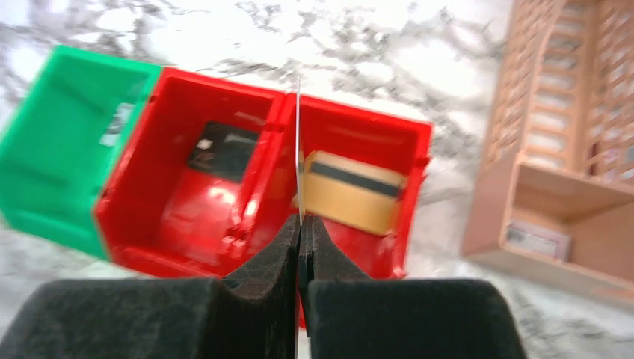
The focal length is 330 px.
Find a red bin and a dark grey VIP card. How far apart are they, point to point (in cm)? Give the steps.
Red bin: at (175, 203), depth ≈ 33.1 cm
Dark grey VIP card: at (225, 145), depth ≈ 33.9 cm
Gap across the image ≈ 7.8 cm
Depth gap = 33.9 − 33.1 = 0.8 cm
Straight-line distance = √(gap across the image² + depth gap²) = √(7.8² + 0.8²) = 7.8 cm
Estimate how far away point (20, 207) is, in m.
0.308
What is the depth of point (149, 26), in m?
0.411
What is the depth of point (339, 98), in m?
0.351
